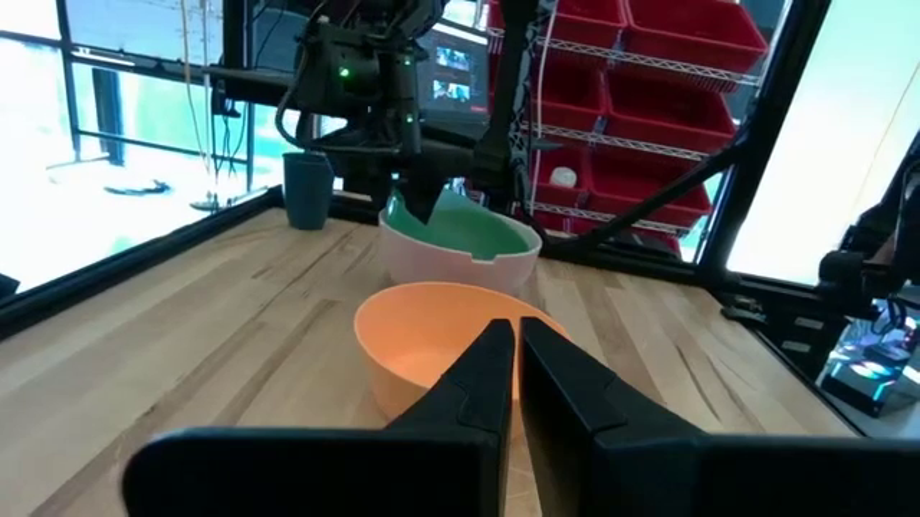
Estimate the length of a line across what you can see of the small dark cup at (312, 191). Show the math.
Actual span ~ 6.8 cm
Opposite edges: (283, 191), (331, 191)
Span in the image = 331 - 283 = 48 px
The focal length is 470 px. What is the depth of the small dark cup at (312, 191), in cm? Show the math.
Distance = focal length * actual span / span in the image = 470 * 6.8 / 48 = 66.6 cm
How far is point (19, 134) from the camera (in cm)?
323.3
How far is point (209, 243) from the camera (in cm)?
59.9
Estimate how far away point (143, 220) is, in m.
2.880
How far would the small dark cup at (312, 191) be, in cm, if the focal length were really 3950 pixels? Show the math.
Distance = focal length * actual span / span in the image = 3950 * 6.8 / 48 = 559.6 cm
